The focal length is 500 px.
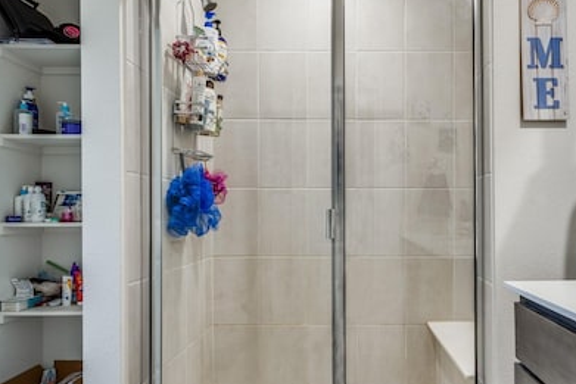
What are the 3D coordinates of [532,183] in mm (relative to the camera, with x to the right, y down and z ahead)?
(775, -29, 1506)

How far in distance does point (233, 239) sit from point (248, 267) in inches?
5.1

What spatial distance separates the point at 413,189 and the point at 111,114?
3.48 feet

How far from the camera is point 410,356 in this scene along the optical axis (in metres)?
2.00

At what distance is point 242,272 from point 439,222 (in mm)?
799

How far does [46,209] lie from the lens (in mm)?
2619

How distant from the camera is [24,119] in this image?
2499 mm

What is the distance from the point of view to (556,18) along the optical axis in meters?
1.50

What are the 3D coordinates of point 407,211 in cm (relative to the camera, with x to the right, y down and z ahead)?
(45, 7, 185)

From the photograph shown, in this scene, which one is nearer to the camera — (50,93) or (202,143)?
(202,143)

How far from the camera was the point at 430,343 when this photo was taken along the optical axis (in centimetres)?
199

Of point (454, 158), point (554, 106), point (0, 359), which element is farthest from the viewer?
point (0, 359)

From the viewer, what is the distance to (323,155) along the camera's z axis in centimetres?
188

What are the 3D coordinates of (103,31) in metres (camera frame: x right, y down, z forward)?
(-0.57, -0.50, 1.67)

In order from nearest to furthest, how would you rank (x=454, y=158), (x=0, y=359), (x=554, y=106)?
(x=554, y=106), (x=454, y=158), (x=0, y=359)

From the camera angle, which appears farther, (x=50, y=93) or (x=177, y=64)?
(x=50, y=93)

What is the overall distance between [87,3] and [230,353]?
1322 millimetres

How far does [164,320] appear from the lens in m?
1.86

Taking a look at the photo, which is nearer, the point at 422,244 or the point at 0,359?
the point at 422,244

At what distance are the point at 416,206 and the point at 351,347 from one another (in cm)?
58

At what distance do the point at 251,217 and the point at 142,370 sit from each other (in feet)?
2.15

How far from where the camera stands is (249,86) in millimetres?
1973

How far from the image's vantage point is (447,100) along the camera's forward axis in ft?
5.91
